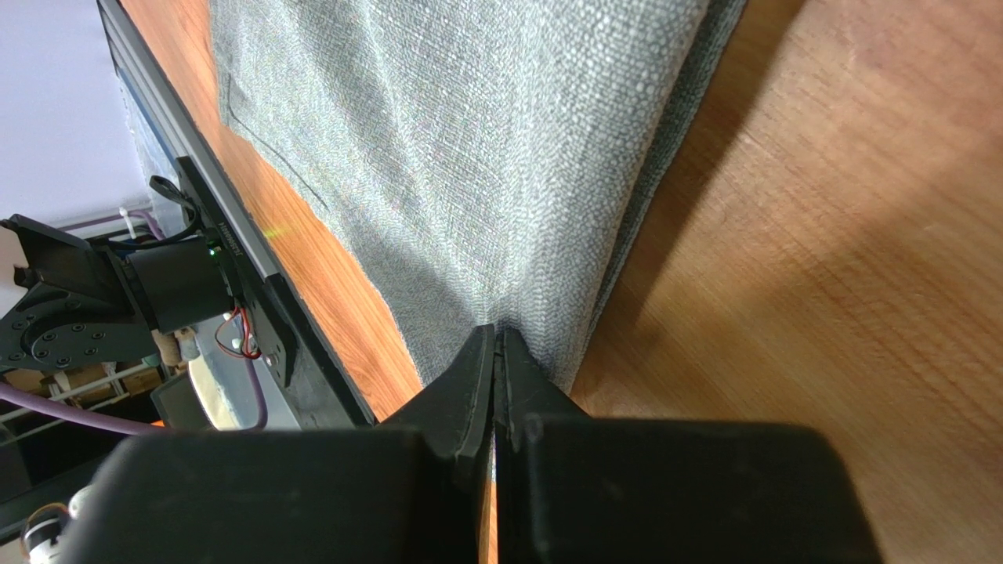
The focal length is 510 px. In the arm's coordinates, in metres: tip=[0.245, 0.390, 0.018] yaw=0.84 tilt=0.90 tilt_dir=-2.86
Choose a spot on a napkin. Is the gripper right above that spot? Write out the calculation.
Napkin: at (472, 142)
Where the gripper would land: (505, 332)
Gap right in the picture ≈ -0.008 m
Gap up in the picture ≈ 0.056 m
Picture right, in the arm's axes = (cos(yaw), sin(yaw)) = (cos(0.84), sin(0.84)) = (0.667, 0.745)
Picture up, in the arm's axes = (-sin(yaw), cos(yaw)) = (-0.745, 0.667)
Move = gap right × picture right + gap up × picture up = -0.008 × (0.667, 0.745) + 0.056 × (-0.745, 0.667) = (-0.047, 0.031) m
New position = tip + move = (0.245, 0.390) + (-0.047, 0.031) = (0.198, 0.421) m
Distance to move = √((-0.047)² + 0.031²) = 0.056 m
Lined up (within 0.02 m)? 0.056 ≥ 0.02, so no
